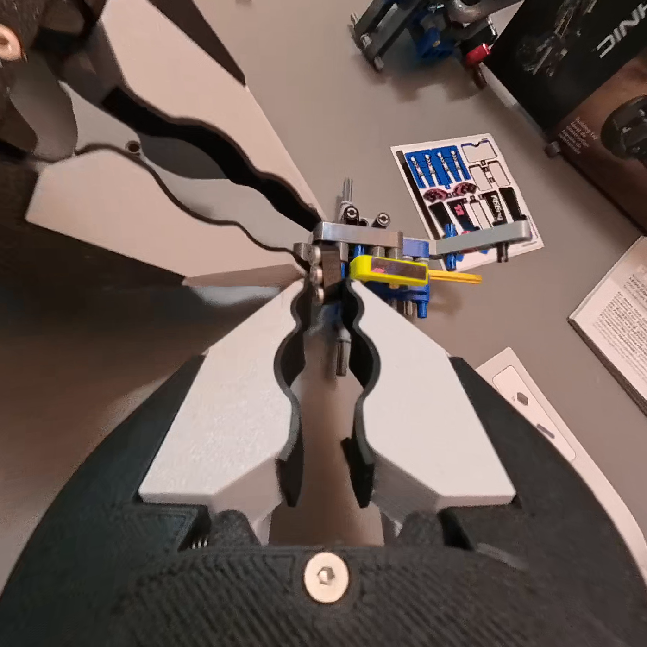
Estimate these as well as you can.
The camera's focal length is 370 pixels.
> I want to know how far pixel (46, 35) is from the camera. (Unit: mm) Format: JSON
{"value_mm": 87}
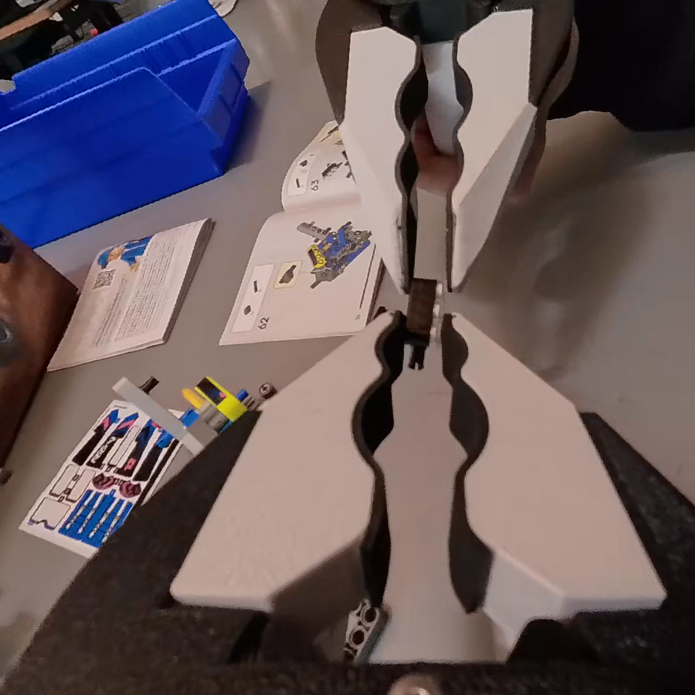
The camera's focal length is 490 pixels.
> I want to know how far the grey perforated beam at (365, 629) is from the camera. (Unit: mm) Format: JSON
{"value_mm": 172}
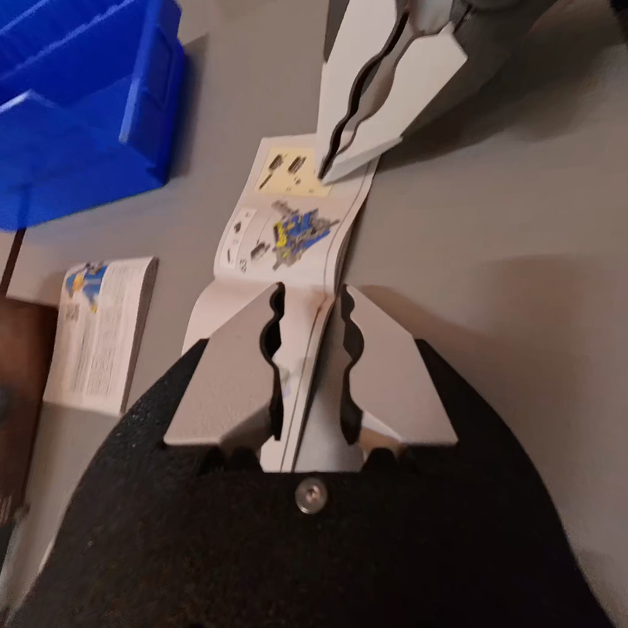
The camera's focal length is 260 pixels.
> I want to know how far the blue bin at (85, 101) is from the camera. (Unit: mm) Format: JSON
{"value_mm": 356}
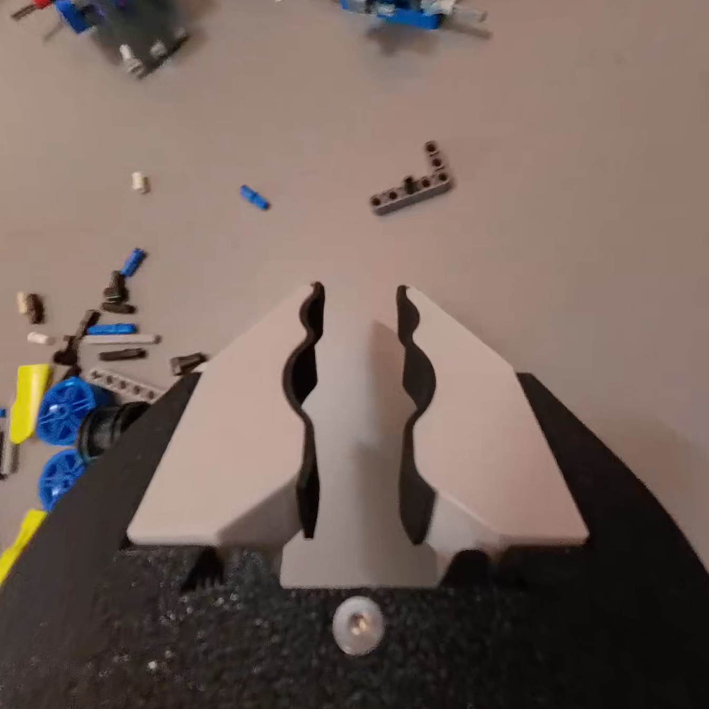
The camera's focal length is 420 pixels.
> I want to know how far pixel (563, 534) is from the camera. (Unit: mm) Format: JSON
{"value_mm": 65}
